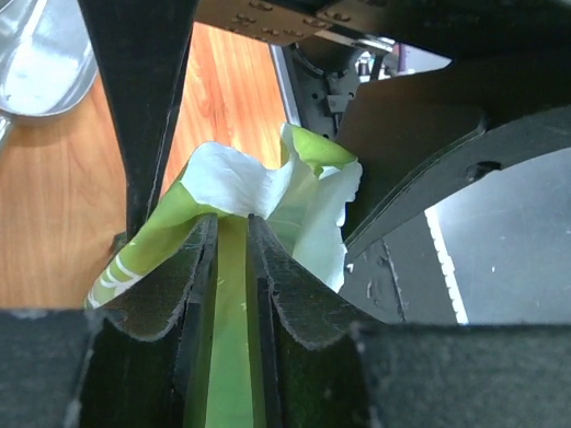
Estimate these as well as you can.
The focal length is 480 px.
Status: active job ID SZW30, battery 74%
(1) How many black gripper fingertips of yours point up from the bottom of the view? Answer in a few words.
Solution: Two fingertips
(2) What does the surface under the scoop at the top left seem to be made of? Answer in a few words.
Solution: Wood or wood-look material
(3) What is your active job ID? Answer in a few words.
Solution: SZW30
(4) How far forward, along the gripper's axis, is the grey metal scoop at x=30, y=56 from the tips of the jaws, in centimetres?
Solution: about 20.4cm
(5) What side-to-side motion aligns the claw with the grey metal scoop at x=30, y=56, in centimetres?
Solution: 15.1cm left
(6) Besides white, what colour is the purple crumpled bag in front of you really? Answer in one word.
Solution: Green
